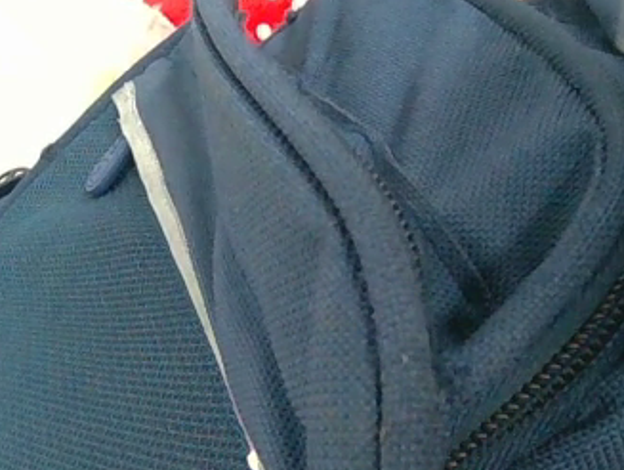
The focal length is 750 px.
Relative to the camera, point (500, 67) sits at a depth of 14 centimetres.
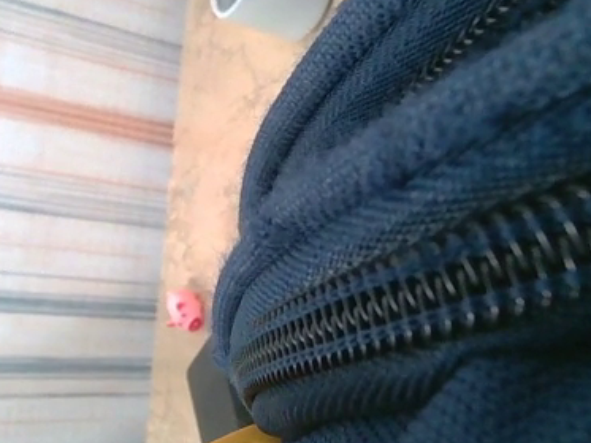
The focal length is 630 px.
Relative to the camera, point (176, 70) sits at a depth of 80 centimetres.
